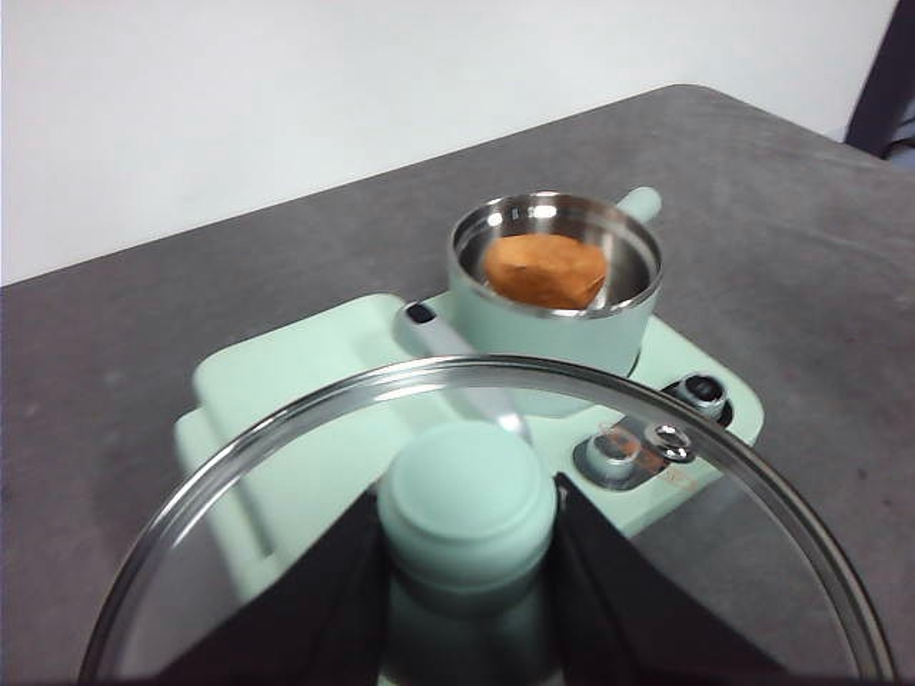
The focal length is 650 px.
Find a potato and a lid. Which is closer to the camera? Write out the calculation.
Potato: pixel (543, 270), depth ≈ 48.2 cm
Lid: pixel (259, 463), depth ≈ 16.7 cm
Depths: 16.7 < 48.2
Closer to the camera: lid
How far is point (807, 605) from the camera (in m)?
0.14
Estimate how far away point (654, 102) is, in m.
1.03
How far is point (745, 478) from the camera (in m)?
0.15
